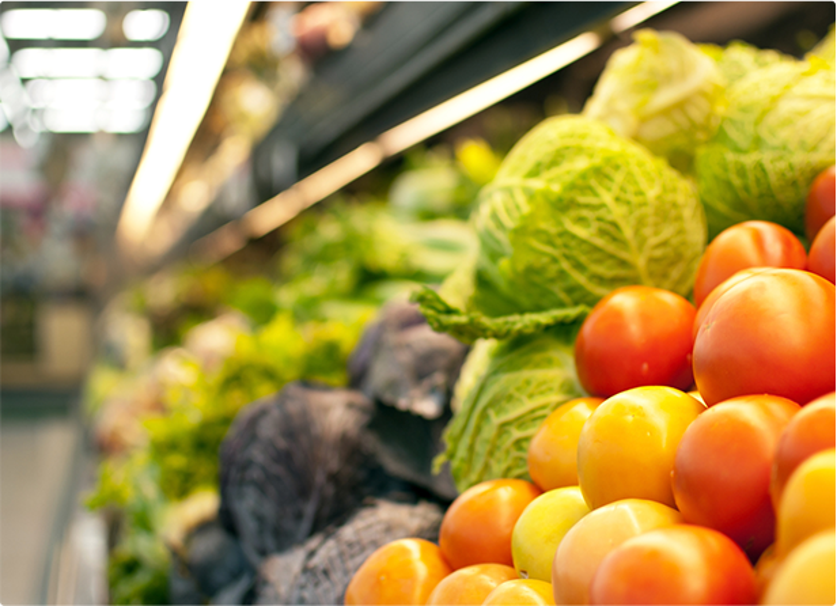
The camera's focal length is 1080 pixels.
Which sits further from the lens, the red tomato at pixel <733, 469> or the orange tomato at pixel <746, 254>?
the orange tomato
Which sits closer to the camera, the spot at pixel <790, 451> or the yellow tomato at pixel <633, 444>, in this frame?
the spot at pixel <790, 451>
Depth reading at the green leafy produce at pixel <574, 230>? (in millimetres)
785mm
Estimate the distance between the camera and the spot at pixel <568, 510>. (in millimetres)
608mm
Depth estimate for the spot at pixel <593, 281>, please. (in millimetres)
793mm
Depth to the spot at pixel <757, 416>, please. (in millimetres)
515mm
